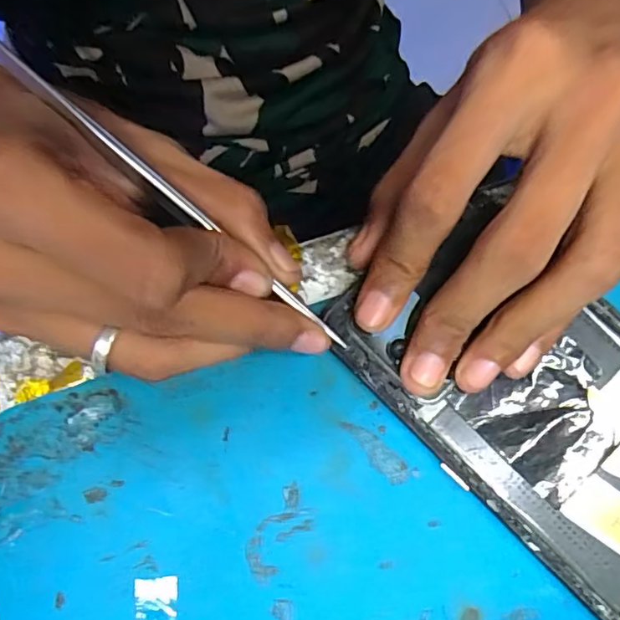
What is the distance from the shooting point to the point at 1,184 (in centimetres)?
11.8

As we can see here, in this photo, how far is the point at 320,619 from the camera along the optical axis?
151 millimetres

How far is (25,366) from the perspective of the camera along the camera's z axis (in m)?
0.176

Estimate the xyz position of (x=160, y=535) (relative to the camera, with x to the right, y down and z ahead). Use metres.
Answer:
(-0.045, 0.068, 0.159)

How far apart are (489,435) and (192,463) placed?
92 millimetres

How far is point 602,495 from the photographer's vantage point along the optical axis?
0.507ft

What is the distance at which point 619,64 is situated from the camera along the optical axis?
133mm

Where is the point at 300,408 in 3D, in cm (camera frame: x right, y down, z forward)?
(-0.3, 3.1, 16.8)

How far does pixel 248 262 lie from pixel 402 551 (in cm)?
9.7

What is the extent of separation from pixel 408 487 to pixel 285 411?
45 mm

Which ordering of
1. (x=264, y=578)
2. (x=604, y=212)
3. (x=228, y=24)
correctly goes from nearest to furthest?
(x=604, y=212) < (x=264, y=578) < (x=228, y=24)

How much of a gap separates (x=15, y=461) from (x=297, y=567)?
0.093m

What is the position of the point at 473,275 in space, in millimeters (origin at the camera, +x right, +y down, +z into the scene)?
(42, -9, 138)

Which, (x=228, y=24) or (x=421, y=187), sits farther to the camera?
(x=228, y=24)

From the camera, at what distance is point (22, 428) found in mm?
168

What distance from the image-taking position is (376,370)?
6.41 inches

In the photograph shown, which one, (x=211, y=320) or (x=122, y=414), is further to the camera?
(x=122, y=414)

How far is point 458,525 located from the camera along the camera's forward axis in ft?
0.507

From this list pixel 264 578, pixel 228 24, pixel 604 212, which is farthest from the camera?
pixel 228 24

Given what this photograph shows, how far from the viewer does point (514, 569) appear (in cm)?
14.9

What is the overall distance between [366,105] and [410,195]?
33.1 centimetres

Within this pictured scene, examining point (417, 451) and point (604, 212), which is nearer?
point (604, 212)

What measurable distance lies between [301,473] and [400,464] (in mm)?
31
